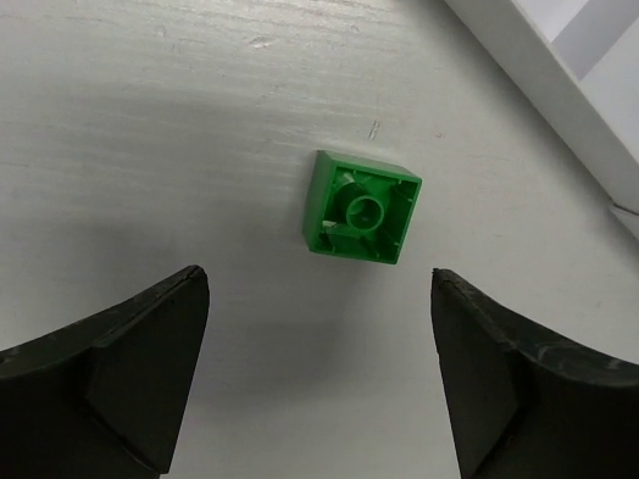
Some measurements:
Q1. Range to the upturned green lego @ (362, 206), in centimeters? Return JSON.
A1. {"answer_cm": 16.4}

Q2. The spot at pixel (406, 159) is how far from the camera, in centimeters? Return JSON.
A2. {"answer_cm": 17.8}

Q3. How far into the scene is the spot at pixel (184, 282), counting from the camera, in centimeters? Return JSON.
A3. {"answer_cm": 13.0}

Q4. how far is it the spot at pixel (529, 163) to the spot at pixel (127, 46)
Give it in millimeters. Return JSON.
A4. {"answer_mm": 153}

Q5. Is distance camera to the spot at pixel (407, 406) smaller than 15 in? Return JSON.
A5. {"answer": true}

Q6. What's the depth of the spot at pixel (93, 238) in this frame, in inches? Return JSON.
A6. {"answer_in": 6.6}

